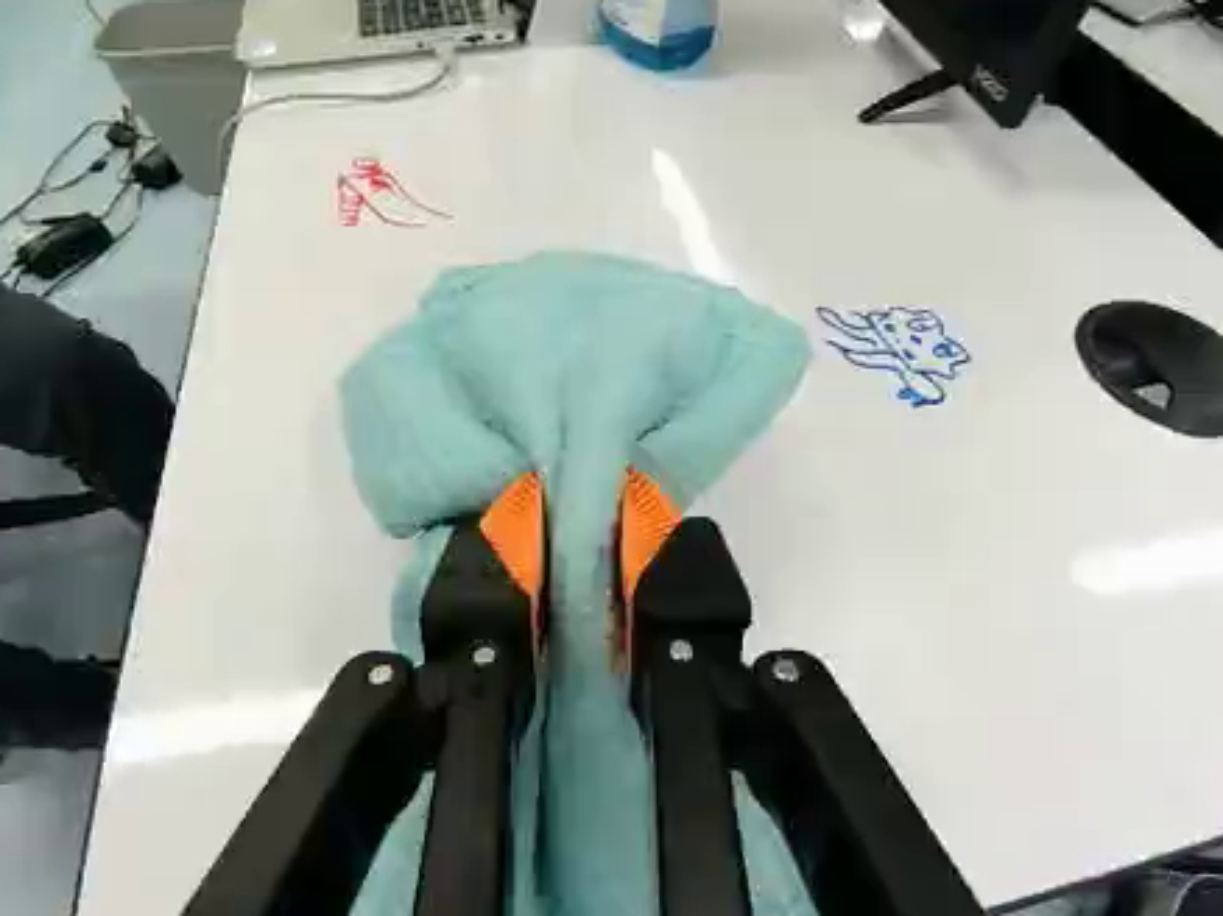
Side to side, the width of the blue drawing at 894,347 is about 6.5 cm.
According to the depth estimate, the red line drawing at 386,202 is 42.6 cm from the camera.
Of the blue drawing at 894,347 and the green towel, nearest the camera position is the green towel.
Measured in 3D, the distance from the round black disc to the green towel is 33.8 cm.
